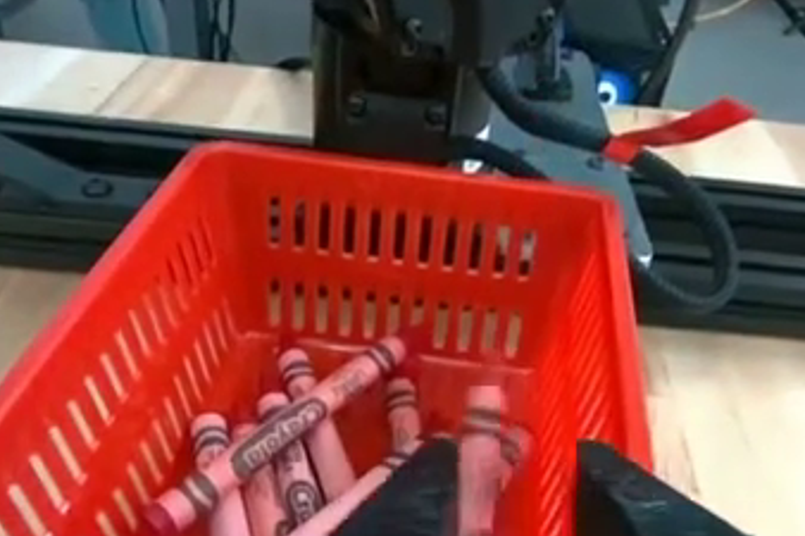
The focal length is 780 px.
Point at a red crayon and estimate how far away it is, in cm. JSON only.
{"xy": [189, 501], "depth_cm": 16.7}
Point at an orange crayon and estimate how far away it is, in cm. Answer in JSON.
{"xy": [289, 463], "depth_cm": 18.1}
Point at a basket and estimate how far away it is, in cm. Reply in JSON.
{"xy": [327, 251], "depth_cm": 21.6}
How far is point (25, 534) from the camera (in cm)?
13.0
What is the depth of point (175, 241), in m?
0.183
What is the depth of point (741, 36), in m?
3.232
